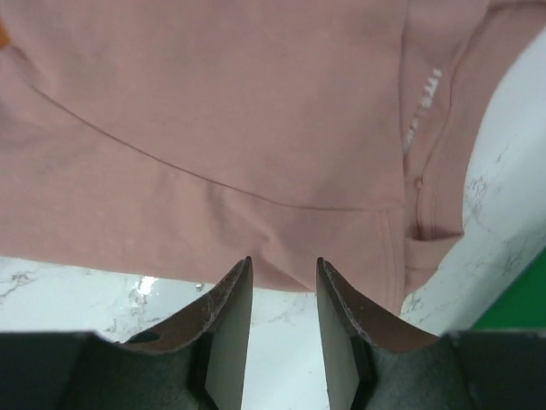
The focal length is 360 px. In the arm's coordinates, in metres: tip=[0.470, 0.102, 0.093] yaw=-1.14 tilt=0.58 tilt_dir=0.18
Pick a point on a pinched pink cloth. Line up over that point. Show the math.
Pinched pink cloth: pixel (184, 138)
Going straight down, the gripper lands at: (264, 215)
Error right in the picture ≈ -0.044 m
Error up in the picture ≈ 0.048 m
Picture right, in the arm's axes = (cos(yaw), sin(yaw)) = (cos(-1.14), sin(-1.14)) = (0.418, -0.909)
Picture up, in the arm's axes = (-sin(yaw), cos(yaw)) = (0.909, 0.418)
Move = error right × picture right + error up × picture up = -0.044 × (0.418, -0.909) + 0.048 × (0.909, 0.418) = (0.025, 0.060) m
New position = tip + move = (0.470, 0.102) + (0.025, 0.060) = (0.495, 0.162) m
Distance to move = √(0.025² + 0.060²) = 0.065 m
Lined up before moving (within 0.02 m)? 0.065 ≥ 0.02, so no
